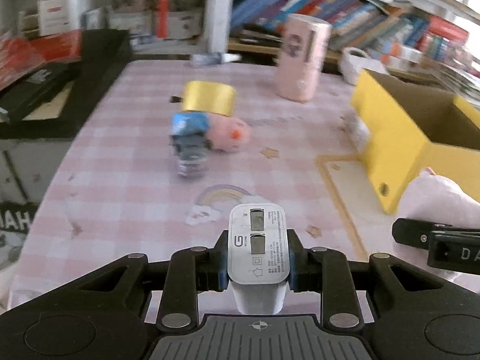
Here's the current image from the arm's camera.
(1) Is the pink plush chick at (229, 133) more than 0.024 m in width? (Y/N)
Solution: Y.
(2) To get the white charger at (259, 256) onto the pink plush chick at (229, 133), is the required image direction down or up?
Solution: up
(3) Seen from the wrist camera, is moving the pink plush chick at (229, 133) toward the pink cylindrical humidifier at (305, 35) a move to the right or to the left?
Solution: right
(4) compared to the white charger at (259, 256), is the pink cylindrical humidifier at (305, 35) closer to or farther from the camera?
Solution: farther
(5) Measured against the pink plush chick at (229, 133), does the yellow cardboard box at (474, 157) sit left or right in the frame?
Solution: right
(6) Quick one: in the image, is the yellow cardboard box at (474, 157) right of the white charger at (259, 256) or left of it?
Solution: right
